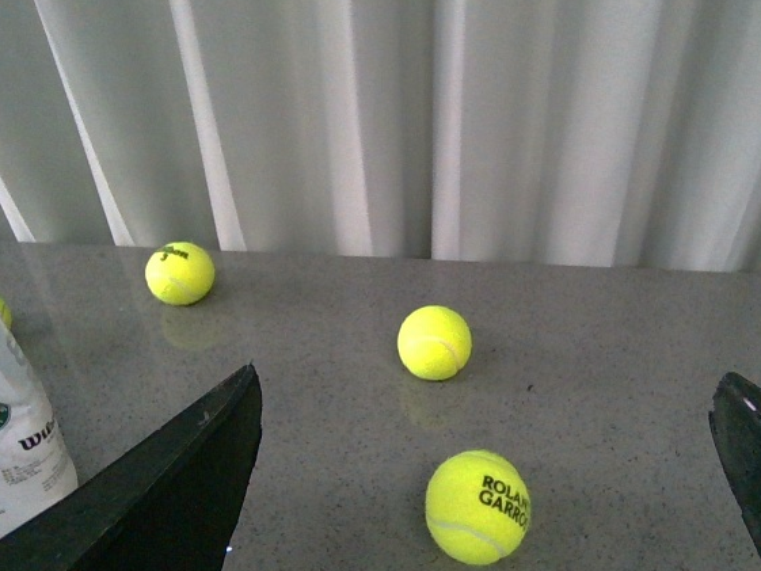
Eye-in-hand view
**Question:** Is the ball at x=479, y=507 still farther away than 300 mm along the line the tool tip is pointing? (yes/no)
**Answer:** No.

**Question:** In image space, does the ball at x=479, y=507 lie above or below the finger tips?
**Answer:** Below.

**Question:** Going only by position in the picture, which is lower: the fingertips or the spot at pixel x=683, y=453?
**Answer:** The spot at pixel x=683, y=453.

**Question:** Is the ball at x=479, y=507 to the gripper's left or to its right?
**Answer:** Right.

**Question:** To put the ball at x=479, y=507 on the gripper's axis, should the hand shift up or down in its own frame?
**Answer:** Down.

